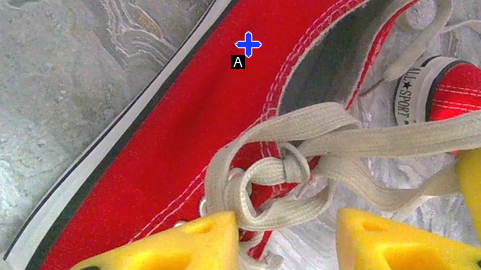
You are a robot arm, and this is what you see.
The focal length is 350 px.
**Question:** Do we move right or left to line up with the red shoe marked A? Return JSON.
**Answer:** {"answer": "left"}

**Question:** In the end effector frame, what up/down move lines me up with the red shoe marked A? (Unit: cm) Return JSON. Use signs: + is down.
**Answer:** {"down_cm": -3.5}

